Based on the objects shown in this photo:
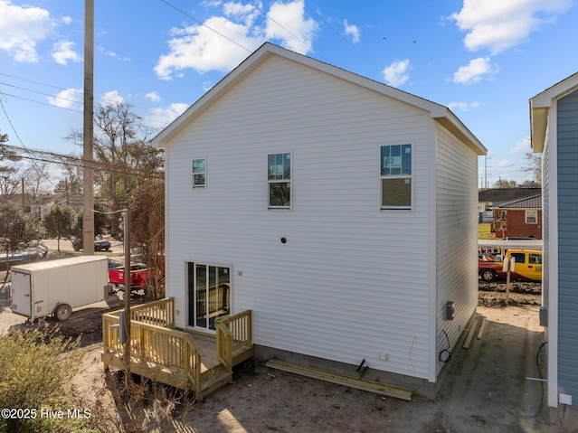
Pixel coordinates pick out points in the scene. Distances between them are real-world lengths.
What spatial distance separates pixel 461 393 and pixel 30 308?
13.4 meters

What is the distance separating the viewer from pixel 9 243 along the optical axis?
65.8 ft

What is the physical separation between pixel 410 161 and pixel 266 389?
226 inches

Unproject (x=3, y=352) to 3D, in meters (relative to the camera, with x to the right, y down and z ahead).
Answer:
(-4.66, 2.23, 5.86)

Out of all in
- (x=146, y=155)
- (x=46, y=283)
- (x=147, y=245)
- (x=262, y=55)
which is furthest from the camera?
(x=146, y=155)

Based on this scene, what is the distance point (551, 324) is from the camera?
237 inches

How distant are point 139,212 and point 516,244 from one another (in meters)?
26.2

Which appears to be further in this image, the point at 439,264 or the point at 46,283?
the point at 46,283

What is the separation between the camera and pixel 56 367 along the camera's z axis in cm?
610

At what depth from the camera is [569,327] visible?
593cm

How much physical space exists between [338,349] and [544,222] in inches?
255

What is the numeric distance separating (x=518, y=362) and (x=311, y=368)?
5.30m

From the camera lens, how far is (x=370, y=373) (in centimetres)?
785

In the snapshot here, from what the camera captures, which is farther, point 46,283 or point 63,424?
point 46,283

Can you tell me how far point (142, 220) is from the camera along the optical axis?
14.8 metres

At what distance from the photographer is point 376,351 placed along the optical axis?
7.80m

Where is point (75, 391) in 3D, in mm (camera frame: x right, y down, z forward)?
(-3566, 2932, 6001)

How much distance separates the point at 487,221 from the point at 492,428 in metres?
57.2

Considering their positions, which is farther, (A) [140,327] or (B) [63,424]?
(A) [140,327]

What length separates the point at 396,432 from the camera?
615 cm

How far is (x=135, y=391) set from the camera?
6.01 meters

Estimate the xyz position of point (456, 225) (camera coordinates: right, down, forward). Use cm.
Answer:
(443, 24, 950)

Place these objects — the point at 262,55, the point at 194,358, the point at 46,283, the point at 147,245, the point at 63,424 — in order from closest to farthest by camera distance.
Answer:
the point at 63,424
the point at 194,358
the point at 262,55
the point at 46,283
the point at 147,245
